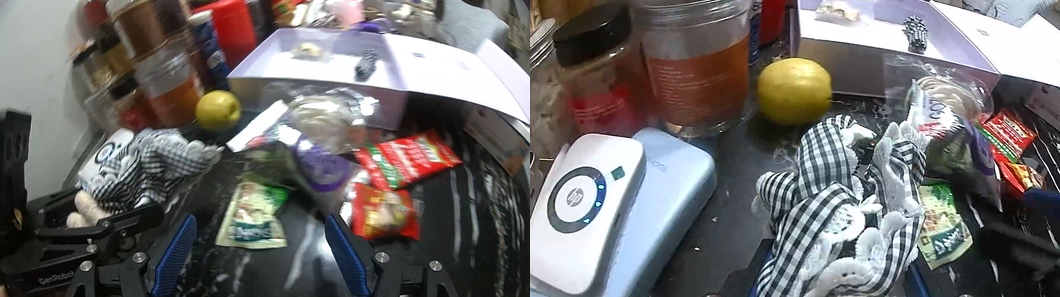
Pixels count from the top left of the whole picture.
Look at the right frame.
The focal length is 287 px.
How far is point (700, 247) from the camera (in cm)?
15.7
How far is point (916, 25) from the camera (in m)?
0.377
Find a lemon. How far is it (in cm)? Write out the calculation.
Position in the image: (793, 90)
Edges: (756, 93), (832, 89)
Apparent size = √((832 - 756)² + (93 - 89)²) = 76 px
Actual size ≈ 5.7 cm
Depth = focal length × actual size / apparent size = 287 × 5.7 / 76 = 21.5 cm
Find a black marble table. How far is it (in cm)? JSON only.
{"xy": [726, 230], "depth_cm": 16.8}
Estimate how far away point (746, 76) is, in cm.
20.5
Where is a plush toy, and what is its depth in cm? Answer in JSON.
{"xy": [837, 225], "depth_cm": 7.6}
